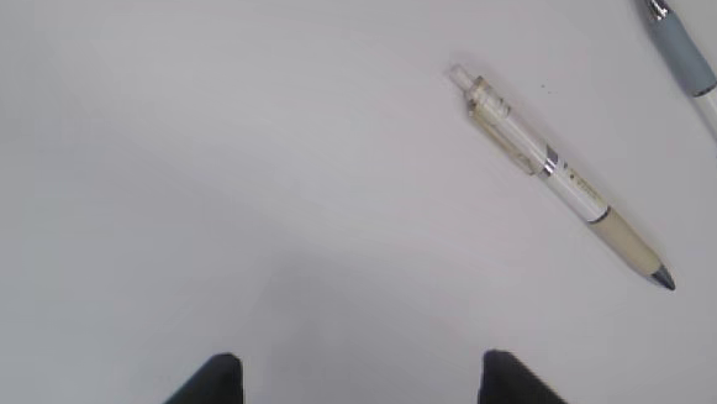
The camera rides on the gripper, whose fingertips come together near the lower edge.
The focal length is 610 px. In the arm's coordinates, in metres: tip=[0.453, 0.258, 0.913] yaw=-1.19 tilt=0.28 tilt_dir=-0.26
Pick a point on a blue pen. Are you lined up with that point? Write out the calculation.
Blue pen: at (691, 71)
Where the gripper would land: (301, 257)
Offset right in the image ≈ 0.178 m
Offset up in the image ≈ 0.083 m
Image right, in the arm's axes = (cos(yaw), sin(yaw)) = (cos(-1.19), sin(-1.19)) = (0.372, -0.928)
Image up, in the arm's axes = (-sin(yaw), cos(yaw)) = (0.928, 0.372)
Move = offset right × image right + offset up × image up = 0.178 × (0.372, -0.928) + 0.083 × (0.928, 0.372) = (0.143, -0.134) m
Goal = tip + move = (0.453, 0.258) + (0.143, -0.134) = (0.596, 0.124) m
Distance to move = √(0.143² + (-0.134)²) = 0.196 m
Lined up (within 0.02 m)? 0.196 ≥ 0.02, so no
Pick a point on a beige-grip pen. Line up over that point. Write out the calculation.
Beige-grip pen: at (525, 146)
Where the gripper would land: (301, 257)
Offset right in the image ≈ 0.099 m
Offset up in the image ≈ 0.050 m
Image right, in the arm's axes = (cos(yaw), sin(yaw)) = (cos(-1.19), sin(-1.19)) = (0.372, -0.928)
Image up, in the arm's axes = (-sin(yaw), cos(yaw)) = (0.928, 0.372)
Move = offset right × image right + offset up × image up = 0.099 × (0.372, -0.928) + 0.050 × (0.928, 0.372) = (0.083, -0.073) m
Goal = tip + move = (0.453, 0.258) + (0.083, -0.073) = (0.536, 0.185) m
Distance to move = √(0.083² + (-0.073)²) = 0.111 m
Lined up already (within 0.02 m)? 0.111 ≥ 0.02, so no
